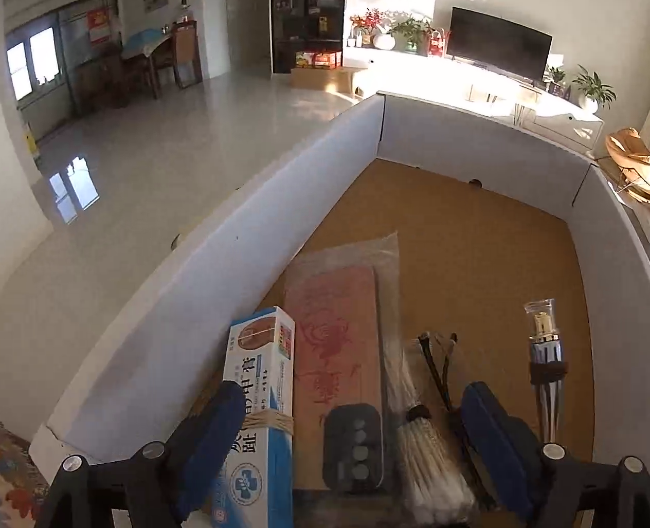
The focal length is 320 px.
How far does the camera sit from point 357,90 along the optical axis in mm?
2480

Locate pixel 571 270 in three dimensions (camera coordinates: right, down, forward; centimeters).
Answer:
(27.3, -0.1, 27.4)

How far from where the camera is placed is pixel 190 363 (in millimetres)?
174

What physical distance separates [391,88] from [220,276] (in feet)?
9.301

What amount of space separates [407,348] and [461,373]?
1.76 inches

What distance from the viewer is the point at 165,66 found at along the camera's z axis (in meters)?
3.018

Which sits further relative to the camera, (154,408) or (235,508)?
(154,408)

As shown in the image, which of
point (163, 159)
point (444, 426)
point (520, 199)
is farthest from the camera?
point (163, 159)

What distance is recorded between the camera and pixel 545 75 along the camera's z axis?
188.7 cm

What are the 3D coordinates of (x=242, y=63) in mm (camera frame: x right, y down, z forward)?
(-1199, -2865, 3735)

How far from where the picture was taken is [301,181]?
0.847 feet

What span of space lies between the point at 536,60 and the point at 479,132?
2.717 metres

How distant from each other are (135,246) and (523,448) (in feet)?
5.411

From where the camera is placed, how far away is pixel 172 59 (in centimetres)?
296.1

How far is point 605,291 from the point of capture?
204 mm

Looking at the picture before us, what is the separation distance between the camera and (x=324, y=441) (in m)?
0.148

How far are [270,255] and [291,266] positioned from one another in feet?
0.100

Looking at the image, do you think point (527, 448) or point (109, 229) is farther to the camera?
point (109, 229)

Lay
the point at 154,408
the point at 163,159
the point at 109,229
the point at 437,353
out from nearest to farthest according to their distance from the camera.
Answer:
the point at 154,408 → the point at 437,353 → the point at 109,229 → the point at 163,159

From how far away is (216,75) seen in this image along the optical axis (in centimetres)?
357.3

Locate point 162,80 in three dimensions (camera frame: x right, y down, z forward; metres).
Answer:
(-2.141, -2.444, 3.228)

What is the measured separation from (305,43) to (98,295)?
115.28 inches

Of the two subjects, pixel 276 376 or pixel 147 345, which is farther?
pixel 276 376
